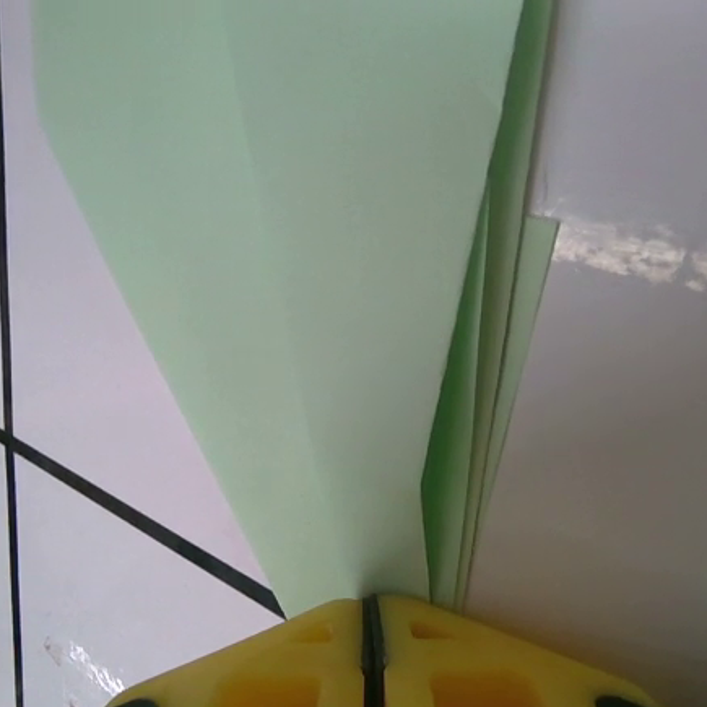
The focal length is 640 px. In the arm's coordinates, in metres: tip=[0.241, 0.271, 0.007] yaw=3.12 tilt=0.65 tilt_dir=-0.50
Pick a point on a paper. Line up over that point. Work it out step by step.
Paper: at (273, 161)
Spot straight below the gripper: (382, 628)
Gap right in the picture ≈ -0.013 m
Gap up in the picture ≈ 0.067 m
Picture right, in the arm's axes = (cos(yaw), sin(yaw)) = (cos(3.12), sin(3.12)) = (-1.000, 0.022)
Picture up, in the arm's axes = (-sin(yaw), cos(yaw)) = (-0.022, -1.000)
Move = gap right * picture right + gap up * picture up = -0.013 * (-1.000, 0.022) + 0.067 * (-0.022, -1.000) = (0.012, -0.067) m
New position = tip + move = (0.241, 0.271) + (0.012, -0.067) = (0.253, 0.204) m
Distance to move = sqrt(0.012^2 + (-0.067)^2) = 0.068 m
Lined up to begin with (within 0.02 m)? 0.068 >= 0.02, so no
